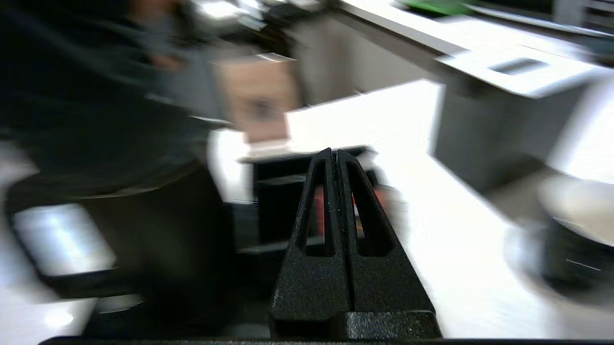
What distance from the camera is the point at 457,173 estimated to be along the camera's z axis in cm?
47.0

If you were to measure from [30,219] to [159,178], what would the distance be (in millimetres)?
110

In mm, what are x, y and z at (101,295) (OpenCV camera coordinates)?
(-201, 115, 300)

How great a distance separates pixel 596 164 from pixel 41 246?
2.255ft

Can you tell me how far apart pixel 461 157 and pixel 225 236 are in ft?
1.15

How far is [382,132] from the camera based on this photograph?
58.3cm

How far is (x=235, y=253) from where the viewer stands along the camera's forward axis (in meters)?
0.32

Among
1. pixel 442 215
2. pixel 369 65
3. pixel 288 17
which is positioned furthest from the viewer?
pixel 369 65

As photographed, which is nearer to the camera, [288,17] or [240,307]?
[240,307]

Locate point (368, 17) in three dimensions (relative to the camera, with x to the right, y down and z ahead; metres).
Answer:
(0.262, -0.696, 1.363)

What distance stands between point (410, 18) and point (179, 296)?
1238mm

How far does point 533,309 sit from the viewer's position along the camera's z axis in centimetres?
31.2

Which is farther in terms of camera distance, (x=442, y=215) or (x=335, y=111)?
(x=335, y=111)

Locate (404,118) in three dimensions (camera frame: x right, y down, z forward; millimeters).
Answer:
(189, -116, 617)

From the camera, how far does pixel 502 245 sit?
1.223 ft

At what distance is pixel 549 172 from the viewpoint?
0.43m

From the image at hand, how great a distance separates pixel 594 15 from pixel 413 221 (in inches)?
30.78

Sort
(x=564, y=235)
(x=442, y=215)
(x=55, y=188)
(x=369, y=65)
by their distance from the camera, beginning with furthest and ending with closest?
(x=369, y=65) > (x=442, y=215) > (x=564, y=235) > (x=55, y=188)

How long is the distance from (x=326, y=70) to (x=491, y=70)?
4.847 ft

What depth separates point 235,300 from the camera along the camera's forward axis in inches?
13.29

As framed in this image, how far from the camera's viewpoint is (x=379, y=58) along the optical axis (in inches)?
55.48

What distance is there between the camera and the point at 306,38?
1.61 m
